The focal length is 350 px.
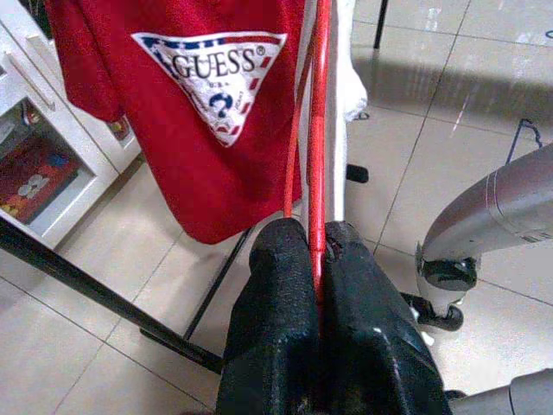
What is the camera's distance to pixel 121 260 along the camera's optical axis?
1019 millimetres

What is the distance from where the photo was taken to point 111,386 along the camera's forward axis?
847 mm

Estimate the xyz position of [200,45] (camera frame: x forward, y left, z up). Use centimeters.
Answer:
(50.5, 11.7, 23.6)

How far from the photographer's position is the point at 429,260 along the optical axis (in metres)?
0.59

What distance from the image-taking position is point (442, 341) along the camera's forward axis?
0.83 m

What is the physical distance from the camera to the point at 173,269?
992mm

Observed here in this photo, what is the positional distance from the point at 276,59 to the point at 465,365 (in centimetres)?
77.3

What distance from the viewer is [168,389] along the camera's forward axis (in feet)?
2.74

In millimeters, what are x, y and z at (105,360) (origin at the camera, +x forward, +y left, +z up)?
(876, 445, -388)

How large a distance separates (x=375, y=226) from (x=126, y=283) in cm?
73.6

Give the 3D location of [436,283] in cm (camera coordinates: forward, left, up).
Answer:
(59.9, -26.7, -13.0)

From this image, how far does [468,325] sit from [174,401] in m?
0.73

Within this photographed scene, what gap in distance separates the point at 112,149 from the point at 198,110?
2.136 ft

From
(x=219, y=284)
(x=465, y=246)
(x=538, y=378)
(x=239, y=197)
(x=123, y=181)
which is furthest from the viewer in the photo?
(x=123, y=181)

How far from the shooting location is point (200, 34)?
496 mm

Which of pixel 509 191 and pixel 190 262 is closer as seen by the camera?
pixel 509 191

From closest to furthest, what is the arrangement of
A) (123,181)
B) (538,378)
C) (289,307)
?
(289,307) < (538,378) < (123,181)

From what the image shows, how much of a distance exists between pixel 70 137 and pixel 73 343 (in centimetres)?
54.6

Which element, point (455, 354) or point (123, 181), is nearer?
point (455, 354)

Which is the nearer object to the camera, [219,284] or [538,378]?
[538,378]

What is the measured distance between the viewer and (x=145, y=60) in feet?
1.66

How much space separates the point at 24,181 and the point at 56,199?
95 millimetres

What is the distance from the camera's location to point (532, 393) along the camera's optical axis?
0.34 meters
